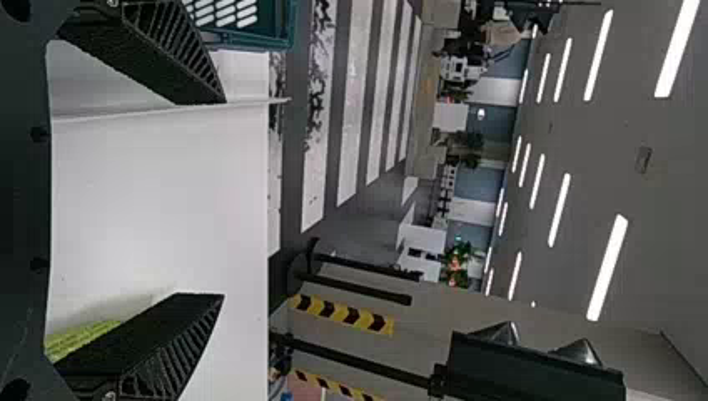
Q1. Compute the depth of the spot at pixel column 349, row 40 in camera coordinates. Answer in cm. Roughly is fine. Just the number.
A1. 300

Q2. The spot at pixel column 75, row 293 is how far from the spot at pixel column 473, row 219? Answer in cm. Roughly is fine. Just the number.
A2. 1555

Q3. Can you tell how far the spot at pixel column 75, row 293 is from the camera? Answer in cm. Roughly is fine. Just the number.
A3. 37

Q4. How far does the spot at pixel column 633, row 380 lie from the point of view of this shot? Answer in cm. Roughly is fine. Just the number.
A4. 216

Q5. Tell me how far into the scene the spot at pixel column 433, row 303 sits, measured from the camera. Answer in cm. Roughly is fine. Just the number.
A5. 284

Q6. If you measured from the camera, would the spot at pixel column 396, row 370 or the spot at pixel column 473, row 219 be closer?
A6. spot at pixel column 396, row 370

